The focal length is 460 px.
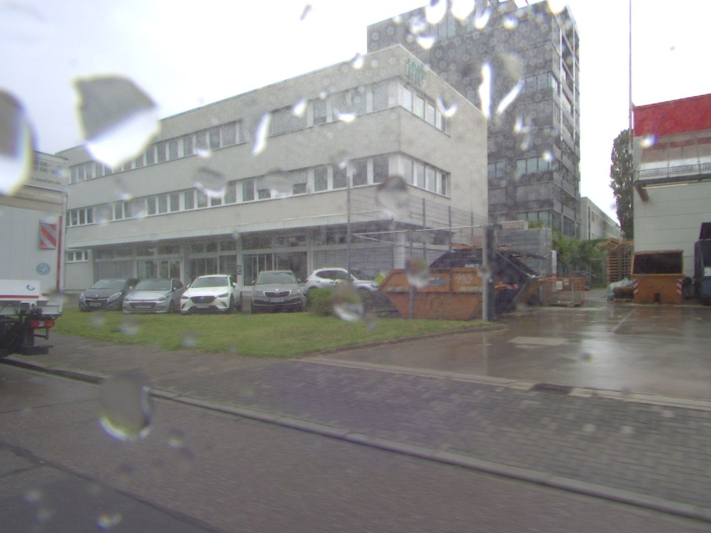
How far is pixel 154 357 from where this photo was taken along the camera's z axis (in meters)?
9.35

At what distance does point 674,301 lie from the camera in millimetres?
17261

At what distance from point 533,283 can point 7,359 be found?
46.2 ft

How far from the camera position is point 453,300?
13.0m

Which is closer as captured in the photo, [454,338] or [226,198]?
[454,338]

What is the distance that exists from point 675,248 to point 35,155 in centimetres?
2370

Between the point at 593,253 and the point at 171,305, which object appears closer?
the point at 171,305

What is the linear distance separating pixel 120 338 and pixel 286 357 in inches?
222

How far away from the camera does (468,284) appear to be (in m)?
12.8

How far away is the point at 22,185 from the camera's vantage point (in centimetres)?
828

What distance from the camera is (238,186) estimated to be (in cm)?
3045

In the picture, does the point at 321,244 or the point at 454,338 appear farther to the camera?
the point at 321,244

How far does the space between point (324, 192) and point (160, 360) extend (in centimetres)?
1829

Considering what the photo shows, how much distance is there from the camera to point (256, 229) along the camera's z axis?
86.5 feet

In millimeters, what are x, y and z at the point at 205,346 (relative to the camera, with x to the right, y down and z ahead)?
(-3113, 1619, 9799)

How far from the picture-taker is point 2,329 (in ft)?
32.3

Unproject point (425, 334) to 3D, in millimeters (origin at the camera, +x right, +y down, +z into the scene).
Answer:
(1542, 1431, 9989)

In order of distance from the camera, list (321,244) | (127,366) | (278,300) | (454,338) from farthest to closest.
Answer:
(321,244) → (278,300) → (454,338) → (127,366)

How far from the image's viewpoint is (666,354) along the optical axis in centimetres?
747

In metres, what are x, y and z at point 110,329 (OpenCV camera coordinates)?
(-6.63, 1.66, 12.99)

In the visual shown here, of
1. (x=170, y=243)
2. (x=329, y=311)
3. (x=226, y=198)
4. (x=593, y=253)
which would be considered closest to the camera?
(x=329, y=311)

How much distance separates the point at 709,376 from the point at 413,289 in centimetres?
766

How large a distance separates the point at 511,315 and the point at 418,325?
17.1 feet
